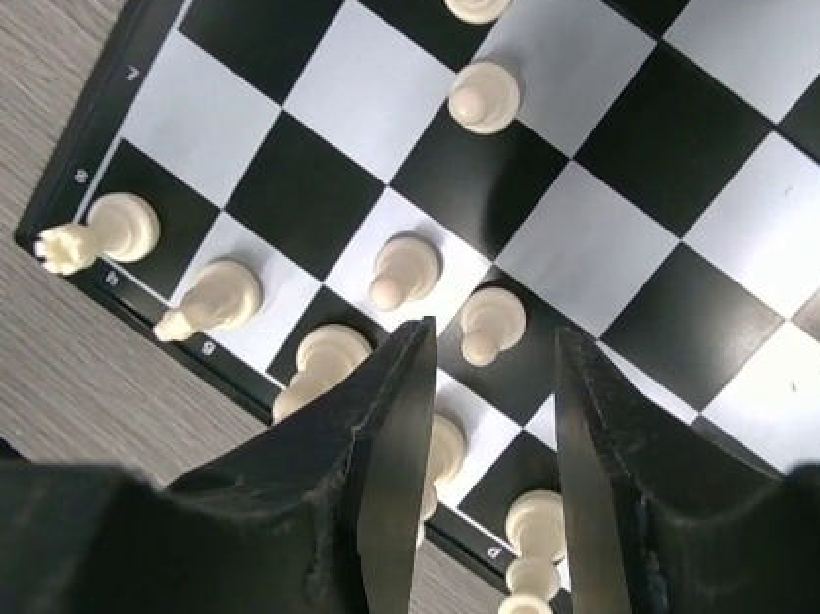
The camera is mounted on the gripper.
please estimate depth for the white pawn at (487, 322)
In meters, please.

roughly 0.176 meters

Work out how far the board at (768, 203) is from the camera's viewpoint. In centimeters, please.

roughly 17.0 centimeters

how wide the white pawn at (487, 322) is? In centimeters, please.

roughly 1.5 centimeters

